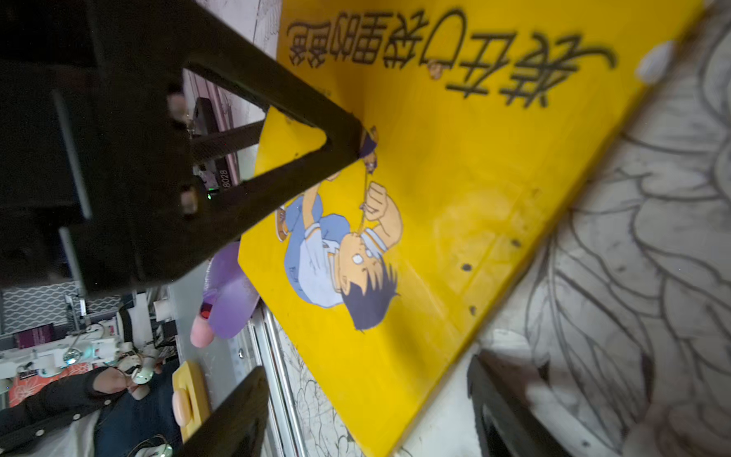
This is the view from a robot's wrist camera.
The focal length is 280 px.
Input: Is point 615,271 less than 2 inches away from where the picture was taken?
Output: no
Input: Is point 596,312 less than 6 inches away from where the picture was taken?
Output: yes
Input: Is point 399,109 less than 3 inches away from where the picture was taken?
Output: no
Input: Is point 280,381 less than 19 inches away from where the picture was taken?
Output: yes
